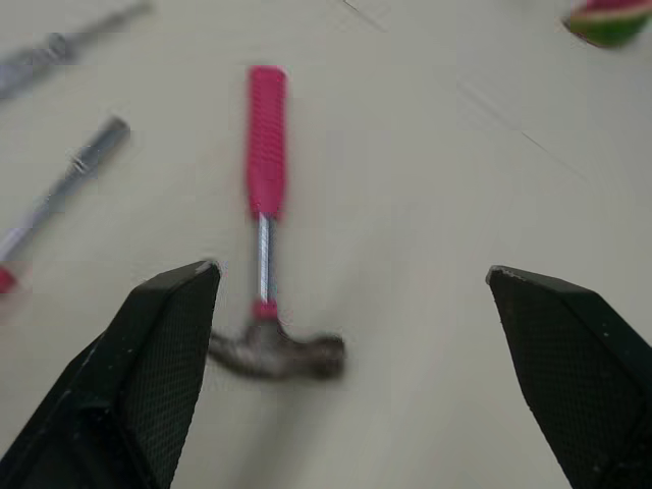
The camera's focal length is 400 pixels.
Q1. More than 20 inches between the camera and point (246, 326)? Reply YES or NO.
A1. NO

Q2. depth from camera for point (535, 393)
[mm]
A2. about 82 millimetres

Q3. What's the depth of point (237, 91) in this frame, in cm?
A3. about 23.3 centimetres

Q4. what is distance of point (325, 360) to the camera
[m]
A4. about 0.170 metres

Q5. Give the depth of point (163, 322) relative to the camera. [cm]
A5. about 6.8 centimetres

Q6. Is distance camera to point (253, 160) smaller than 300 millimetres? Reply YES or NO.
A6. YES

